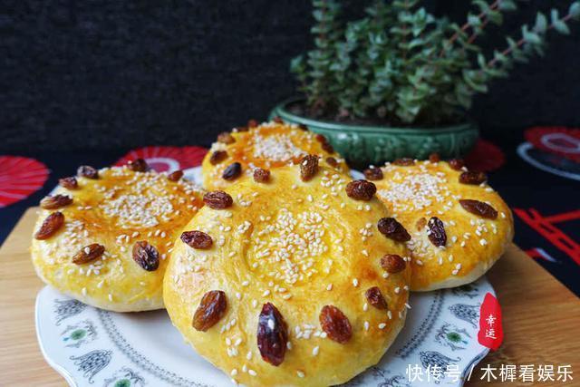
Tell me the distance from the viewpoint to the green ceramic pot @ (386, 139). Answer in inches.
15.5
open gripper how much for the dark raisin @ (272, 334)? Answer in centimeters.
1.1
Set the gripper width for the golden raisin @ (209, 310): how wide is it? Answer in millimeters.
10
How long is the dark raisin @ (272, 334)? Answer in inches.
0.9
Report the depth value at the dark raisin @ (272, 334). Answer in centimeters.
22.7
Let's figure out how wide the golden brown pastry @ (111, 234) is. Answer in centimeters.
8.0
